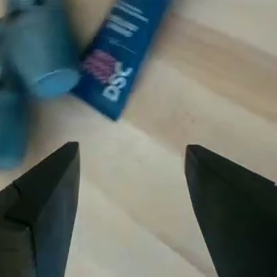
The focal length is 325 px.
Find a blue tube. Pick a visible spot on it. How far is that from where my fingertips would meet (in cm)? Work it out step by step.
Where the fingertips would meet: pixel (133, 157), depth ~ 11.0 cm
Blue tube: pixel (130, 32), depth ~ 19.8 cm
Forward = object depth - fingertip depth = 19.8 - 11.0 = 8.8 cm
Right of the fingertips ~ 0.6 cm
Down from the fingertips ~ -6.0 cm
Total distance = sqrt(forward**2 + right**2 + down**2) = sqrt(8.8**2 + 0.6**2 + (-6.0)**2) = 10.7 cm
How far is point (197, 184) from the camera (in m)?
0.10
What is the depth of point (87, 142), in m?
0.22
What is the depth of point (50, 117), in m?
0.23
